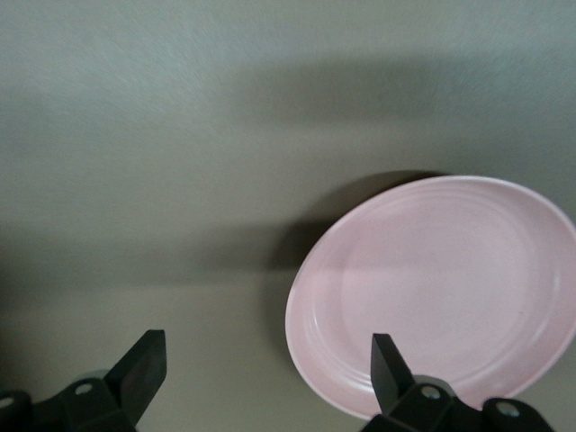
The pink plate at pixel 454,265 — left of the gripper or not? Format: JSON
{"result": false}

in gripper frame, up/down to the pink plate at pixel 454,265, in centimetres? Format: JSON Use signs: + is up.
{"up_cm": 2.4}

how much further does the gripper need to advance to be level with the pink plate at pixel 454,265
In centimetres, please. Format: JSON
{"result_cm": 7.8}

